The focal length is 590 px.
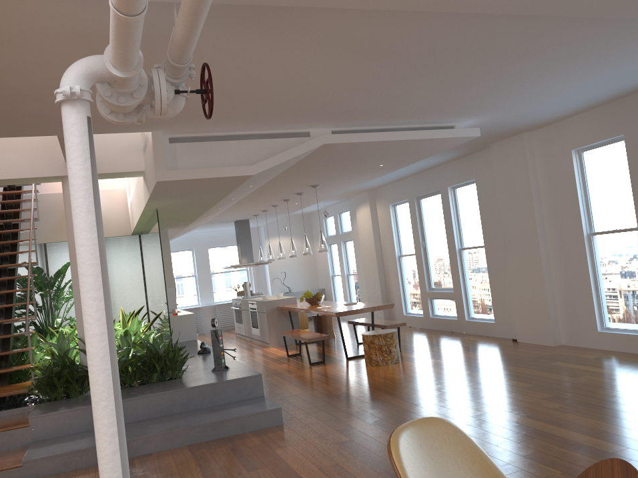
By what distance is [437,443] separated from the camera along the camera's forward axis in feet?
7.40

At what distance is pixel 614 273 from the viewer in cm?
664

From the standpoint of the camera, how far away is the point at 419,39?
3721 mm

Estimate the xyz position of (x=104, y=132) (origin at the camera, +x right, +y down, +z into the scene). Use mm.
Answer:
(-1816, -904, 4995)

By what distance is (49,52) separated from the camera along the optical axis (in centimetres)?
322

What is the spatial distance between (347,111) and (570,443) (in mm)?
3190

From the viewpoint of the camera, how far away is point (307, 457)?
4283 mm

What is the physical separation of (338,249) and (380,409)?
28.7 ft

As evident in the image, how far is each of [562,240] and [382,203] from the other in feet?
15.7

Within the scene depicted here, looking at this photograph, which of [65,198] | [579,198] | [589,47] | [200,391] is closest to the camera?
[589,47]

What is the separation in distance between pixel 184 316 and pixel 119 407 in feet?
25.4

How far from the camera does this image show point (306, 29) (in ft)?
11.0

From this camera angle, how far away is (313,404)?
5.89 meters

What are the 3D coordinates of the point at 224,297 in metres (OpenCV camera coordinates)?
(-2.44, 1.50, 15.32)

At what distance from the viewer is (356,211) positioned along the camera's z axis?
12.5m

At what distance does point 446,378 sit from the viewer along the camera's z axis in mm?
6316

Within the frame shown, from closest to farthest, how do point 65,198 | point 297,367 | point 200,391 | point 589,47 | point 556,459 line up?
point 556,459, point 589,47, point 200,391, point 65,198, point 297,367

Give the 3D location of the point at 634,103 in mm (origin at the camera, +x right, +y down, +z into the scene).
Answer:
(3235, -1390, 6077)

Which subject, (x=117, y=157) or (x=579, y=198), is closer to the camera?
(x=117, y=157)

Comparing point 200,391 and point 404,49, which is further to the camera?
point 200,391

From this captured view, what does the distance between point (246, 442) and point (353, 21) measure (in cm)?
337

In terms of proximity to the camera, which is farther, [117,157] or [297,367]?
[297,367]

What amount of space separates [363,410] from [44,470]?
8.78ft
